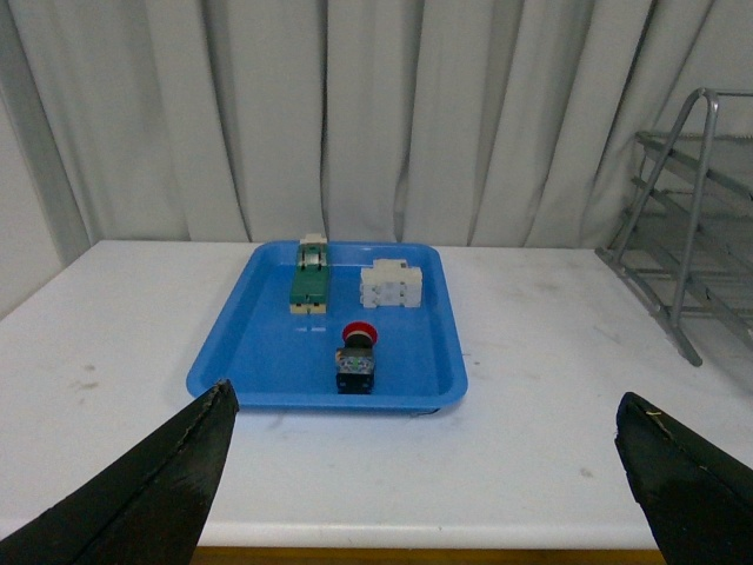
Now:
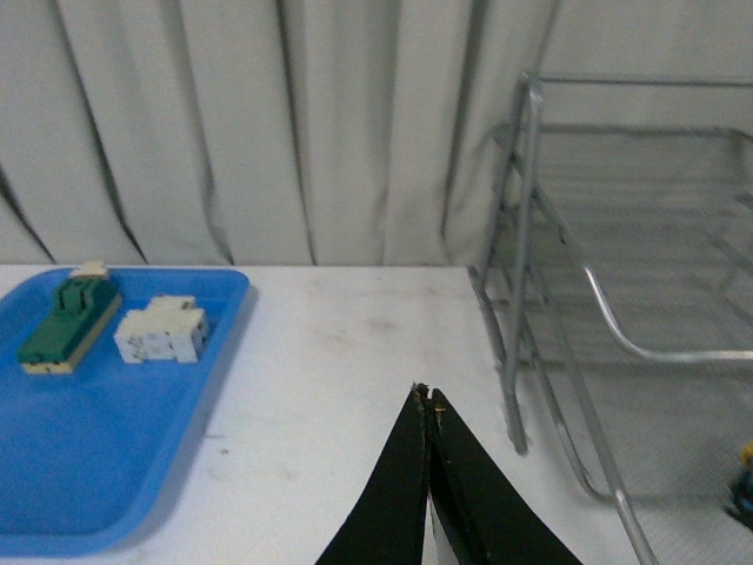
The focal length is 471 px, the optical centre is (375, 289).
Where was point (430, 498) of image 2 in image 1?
on the gripper
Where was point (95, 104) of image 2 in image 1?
[163, 107]
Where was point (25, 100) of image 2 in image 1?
[108, 104]
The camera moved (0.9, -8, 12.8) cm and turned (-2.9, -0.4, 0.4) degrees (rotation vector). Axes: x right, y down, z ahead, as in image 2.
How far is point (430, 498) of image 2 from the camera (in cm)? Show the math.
In image 1: it moves with the camera, so can't triangulate
Depth by eye ≈ 8.4 cm
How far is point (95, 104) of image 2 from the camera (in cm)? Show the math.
In image 1: (163, 107)
Lens distortion: small
Without the rotation = (163, 107) rotated by (2.9, 0.4, -0.4) degrees = (161, 81)
Shift in x = 161 - 95 = 66 px
Pixels from centre = 161 - 375 = -214 px
Depth = (focal length × move right - pixels from centre × move ahead) / shift = (471 × 0.9 - (-214) × 12.8) / 66 = (423.9 - (-2739.2)) / 66 = 3163.1 / 66 = 47.9 cm
